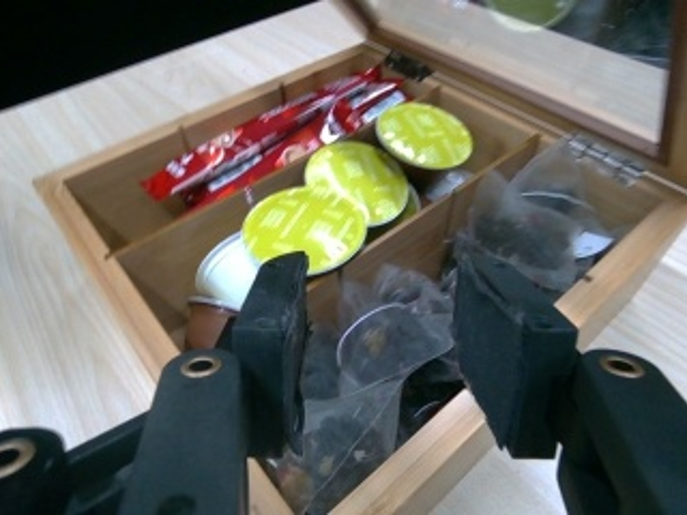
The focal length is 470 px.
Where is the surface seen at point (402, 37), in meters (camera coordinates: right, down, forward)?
(0.037, -0.138, 0.291)

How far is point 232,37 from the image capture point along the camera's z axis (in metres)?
0.511

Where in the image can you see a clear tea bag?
[391, 331]

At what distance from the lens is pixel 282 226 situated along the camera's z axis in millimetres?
198

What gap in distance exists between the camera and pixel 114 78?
0.459 metres

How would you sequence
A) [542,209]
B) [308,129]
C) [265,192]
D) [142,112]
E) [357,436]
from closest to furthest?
[357,436] < [542,209] < [265,192] < [308,129] < [142,112]

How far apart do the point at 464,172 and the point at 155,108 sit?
290mm

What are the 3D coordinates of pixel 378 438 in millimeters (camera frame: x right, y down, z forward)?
(12, 59, 152)

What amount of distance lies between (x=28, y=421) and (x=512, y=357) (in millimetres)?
247

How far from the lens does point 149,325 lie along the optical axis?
17.4 centimetres

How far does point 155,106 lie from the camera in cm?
42.0

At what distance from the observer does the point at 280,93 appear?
29.1 centimetres

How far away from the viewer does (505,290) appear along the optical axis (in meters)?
0.080

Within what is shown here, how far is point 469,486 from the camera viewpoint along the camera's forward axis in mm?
203

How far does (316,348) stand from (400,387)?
0.041 m

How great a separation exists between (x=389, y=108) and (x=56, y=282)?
23.0 centimetres

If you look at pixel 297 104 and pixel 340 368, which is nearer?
pixel 340 368

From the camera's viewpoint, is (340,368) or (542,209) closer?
(340,368)
